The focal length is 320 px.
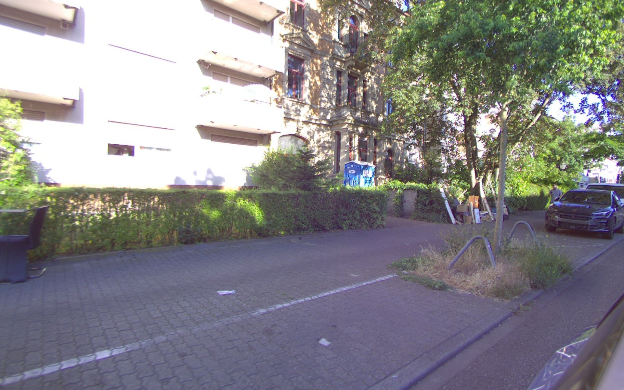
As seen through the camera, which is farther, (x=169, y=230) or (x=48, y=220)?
(x=169, y=230)

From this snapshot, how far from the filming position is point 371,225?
10.3 metres

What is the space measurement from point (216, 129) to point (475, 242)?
38.6 ft

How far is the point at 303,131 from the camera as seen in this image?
1769cm

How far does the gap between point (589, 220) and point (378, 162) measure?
1118 cm

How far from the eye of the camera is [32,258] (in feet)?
16.7

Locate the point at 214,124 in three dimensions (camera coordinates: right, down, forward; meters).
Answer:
(-4.11, -2.83, 14.24)

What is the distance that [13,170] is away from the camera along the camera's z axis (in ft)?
27.4

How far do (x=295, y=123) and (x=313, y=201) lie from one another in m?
9.15

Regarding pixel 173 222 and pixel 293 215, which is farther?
pixel 293 215

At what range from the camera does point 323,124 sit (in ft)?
60.7

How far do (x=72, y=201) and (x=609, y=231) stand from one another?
14782 mm

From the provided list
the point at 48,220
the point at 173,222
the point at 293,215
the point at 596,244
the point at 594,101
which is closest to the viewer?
the point at 48,220

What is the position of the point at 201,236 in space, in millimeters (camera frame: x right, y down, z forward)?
(-2264, 928, 6888)

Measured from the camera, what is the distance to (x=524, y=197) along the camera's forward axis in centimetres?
1872

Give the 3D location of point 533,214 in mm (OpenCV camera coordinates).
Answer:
(12228, 1199, 17504)

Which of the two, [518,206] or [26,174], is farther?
[518,206]

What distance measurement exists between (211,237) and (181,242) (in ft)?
2.25

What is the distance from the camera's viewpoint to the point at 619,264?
21.8 ft

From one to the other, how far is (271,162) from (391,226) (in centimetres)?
587

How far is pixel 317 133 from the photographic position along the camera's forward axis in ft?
60.3

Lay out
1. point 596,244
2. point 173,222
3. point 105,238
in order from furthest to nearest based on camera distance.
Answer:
1. point 596,244
2. point 173,222
3. point 105,238

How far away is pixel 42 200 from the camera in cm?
499
